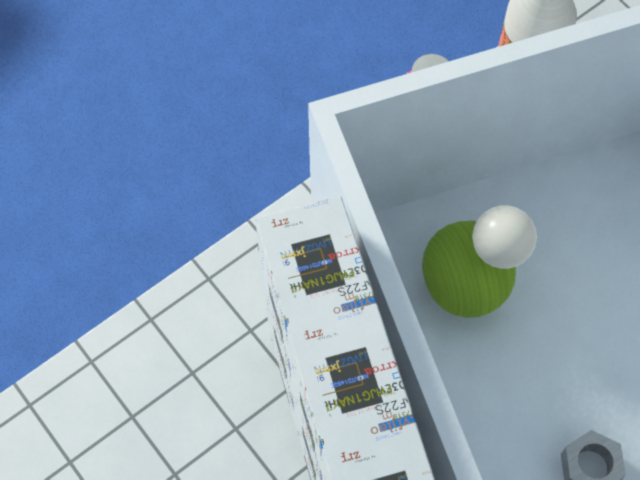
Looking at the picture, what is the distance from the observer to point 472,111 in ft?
2.665

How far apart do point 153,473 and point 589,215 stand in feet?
1.264

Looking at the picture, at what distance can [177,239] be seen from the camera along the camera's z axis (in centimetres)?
185.1

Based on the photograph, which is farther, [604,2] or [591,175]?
[604,2]

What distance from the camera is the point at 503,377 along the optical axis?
0.850 metres

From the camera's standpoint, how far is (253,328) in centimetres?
87.2

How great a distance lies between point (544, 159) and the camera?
925 mm

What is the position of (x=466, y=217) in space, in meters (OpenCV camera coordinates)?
(0.114, -0.018, 0.906)

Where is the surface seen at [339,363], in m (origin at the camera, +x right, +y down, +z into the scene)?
(0.011, 0.069, 0.647)

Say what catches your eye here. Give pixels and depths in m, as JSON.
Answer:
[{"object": "ball", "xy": [504, 237], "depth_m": 0.778}]

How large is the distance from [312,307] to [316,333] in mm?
16

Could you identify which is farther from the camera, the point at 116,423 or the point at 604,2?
the point at 604,2

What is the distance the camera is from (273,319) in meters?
0.766

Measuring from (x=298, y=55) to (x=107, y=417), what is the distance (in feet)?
4.076

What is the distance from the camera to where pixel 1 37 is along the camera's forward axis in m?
2.016

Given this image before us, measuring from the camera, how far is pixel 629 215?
2.971ft

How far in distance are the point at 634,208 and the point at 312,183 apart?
0.850 ft

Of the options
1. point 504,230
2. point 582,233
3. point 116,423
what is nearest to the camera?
point 504,230
